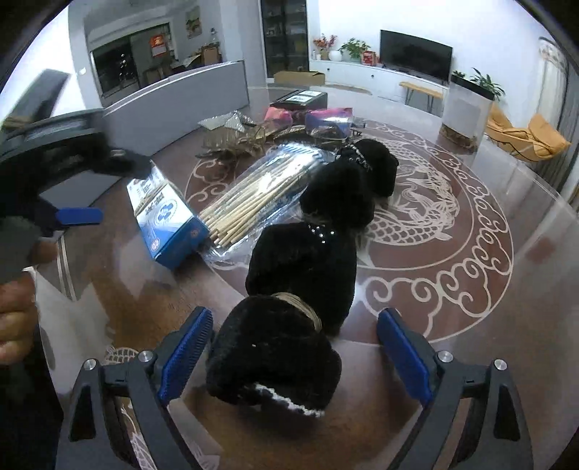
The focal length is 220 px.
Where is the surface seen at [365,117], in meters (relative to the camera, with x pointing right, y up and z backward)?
(0.121, 0.219, -0.314)

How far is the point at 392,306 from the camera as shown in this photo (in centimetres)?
12.3

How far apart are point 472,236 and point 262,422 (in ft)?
0.695

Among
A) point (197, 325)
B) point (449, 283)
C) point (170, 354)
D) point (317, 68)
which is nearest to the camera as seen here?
point (170, 354)

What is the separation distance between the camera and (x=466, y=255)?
14.1cm

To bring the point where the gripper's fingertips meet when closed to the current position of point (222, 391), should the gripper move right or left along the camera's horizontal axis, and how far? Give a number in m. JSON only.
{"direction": "left", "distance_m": 0.027}

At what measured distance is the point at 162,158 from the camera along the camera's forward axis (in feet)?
0.869

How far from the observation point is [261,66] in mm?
3235

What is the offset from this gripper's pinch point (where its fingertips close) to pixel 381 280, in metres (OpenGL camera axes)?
(0.056, 0.016, -0.006)

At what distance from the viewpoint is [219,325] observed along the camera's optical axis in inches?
4.80

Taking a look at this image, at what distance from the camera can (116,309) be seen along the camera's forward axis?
0.127m

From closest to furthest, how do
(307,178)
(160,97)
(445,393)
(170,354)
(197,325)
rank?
(445,393), (170,354), (197,325), (307,178), (160,97)

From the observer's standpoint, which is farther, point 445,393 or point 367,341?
point 367,341

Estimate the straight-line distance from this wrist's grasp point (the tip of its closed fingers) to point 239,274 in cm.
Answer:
4.3

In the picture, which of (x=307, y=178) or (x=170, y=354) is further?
(x=307, y=178)

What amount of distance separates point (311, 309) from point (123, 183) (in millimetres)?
309

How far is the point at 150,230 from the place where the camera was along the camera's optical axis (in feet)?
0.429

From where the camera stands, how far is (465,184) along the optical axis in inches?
7.89

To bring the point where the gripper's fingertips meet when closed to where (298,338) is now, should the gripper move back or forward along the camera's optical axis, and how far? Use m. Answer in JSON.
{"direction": "back", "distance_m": 0.053}

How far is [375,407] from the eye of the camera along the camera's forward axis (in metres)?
0.089

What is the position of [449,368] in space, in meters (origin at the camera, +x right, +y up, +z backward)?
(0.057, -0.044, -0.057)

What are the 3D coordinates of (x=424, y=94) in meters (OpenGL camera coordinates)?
(1.435, 1.677, -1.681)

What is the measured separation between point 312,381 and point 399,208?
0.158m

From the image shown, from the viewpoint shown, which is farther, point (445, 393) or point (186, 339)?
point (186, 339)

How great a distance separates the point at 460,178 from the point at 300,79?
2909 millimetres

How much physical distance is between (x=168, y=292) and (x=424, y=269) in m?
0.180

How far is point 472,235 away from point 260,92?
21.64 inches
